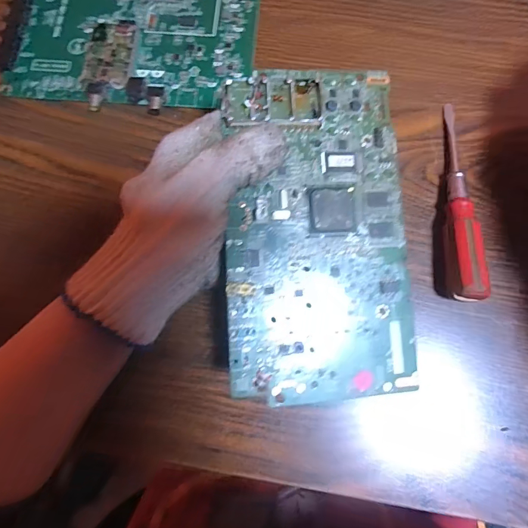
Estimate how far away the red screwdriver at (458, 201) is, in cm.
25.9
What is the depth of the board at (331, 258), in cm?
22.0
